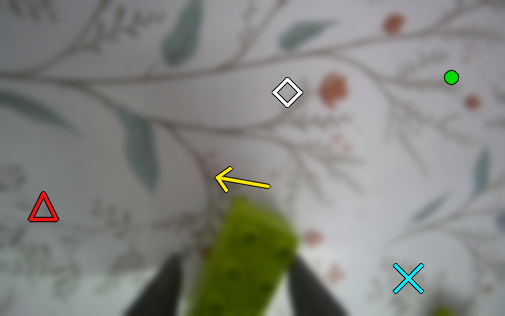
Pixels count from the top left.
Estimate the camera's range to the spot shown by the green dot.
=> 103 millimetres.
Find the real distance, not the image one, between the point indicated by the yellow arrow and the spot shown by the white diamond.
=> 51 millimetres.
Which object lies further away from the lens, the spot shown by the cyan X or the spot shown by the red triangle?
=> The spot shown by the cyan X.
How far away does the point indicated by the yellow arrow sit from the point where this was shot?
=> 92 millimetres.
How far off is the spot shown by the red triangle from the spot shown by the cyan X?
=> 194 millimetres.
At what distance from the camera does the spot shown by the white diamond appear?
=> 92 millimetres.
